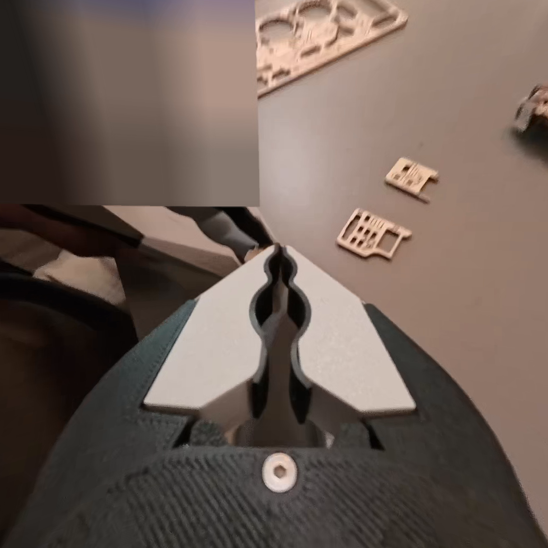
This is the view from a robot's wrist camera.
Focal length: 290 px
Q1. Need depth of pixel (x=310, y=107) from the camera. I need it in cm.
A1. Approximately 23.2cm

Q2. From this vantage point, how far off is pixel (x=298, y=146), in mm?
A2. Approximately 218mm

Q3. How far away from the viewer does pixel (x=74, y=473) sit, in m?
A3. Approximately 0.055m

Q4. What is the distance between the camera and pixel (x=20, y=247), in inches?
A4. Approximately 44.3in

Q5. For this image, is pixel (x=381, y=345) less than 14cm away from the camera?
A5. Yes

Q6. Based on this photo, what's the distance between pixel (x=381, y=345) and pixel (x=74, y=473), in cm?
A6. Approximately 7.3cm

